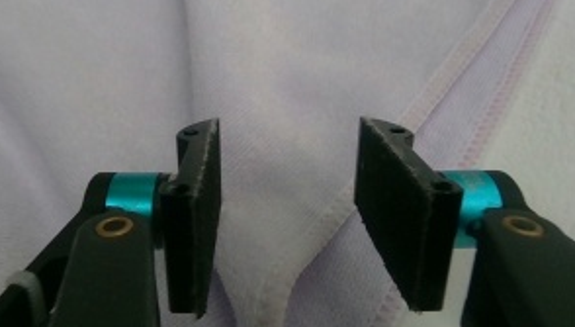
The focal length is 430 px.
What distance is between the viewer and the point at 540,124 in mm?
136

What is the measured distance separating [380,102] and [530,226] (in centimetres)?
7.4

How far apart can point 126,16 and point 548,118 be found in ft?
0.511

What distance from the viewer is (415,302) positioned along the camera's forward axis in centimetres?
7.4

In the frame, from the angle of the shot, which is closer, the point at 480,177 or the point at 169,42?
the point at 480,177

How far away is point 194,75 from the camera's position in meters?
0.147

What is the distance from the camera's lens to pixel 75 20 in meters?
0.167

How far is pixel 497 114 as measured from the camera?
138mm

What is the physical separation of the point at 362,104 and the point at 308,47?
0.034 metres

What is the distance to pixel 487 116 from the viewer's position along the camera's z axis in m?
0.138

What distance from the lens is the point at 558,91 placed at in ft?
0.462

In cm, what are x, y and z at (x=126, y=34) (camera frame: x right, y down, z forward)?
(-6.5, -5.2, 16.2)

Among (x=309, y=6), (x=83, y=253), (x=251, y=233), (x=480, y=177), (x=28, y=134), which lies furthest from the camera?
(x=309, y=6)

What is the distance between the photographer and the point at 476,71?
0.478 ft

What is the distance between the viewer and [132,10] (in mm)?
168

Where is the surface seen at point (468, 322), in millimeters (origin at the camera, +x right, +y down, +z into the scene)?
(29, 25, 73)

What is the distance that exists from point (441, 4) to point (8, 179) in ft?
0.543

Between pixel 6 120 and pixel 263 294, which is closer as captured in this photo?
pixel 263 294

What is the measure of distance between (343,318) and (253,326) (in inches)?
1.11

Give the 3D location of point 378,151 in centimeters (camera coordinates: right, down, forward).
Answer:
(1.8, -0.3, 8.9)

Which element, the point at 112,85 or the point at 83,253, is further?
the point at 112,85

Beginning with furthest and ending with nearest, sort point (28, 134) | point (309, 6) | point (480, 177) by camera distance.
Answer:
point (309, 6)
point (28, 134)
point (480, 177)
